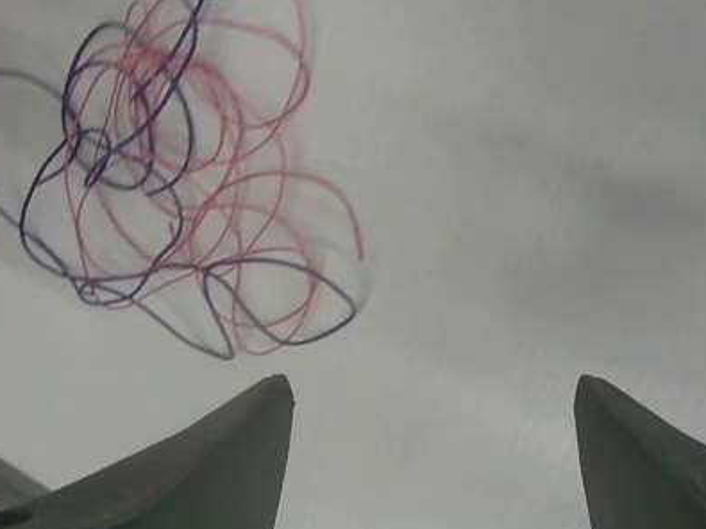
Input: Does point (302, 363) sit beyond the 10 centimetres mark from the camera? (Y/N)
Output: Y
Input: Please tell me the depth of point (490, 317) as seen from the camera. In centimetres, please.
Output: Roughly 27.8 centimetres from the viewpoint.
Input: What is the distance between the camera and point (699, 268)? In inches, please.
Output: Roughly 9.5 inches from the viewpoint.
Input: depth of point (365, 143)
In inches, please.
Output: Close to 11.7 inches.
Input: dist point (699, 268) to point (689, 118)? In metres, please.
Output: Roughly 0.054 metres.
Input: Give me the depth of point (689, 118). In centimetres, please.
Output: Maybe 24.0 centimetres.
